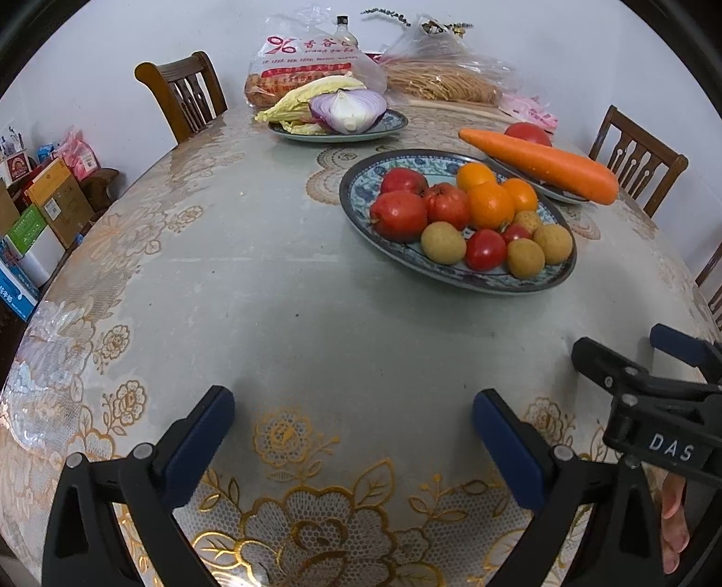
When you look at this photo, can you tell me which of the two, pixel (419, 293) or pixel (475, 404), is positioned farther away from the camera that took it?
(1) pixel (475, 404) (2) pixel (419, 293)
(2) pixel (419, 293)
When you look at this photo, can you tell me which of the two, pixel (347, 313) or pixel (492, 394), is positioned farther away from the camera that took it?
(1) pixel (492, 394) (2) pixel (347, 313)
(2) pixel (347, 313)
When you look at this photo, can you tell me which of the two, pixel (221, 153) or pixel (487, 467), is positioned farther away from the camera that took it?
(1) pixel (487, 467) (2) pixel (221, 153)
(2) pixel (221, 153)
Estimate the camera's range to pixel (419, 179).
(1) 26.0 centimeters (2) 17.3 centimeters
(2) 17.3 centimeters
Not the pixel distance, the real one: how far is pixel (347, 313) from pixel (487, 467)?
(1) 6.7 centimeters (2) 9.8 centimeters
(2) 9.8 centimeters
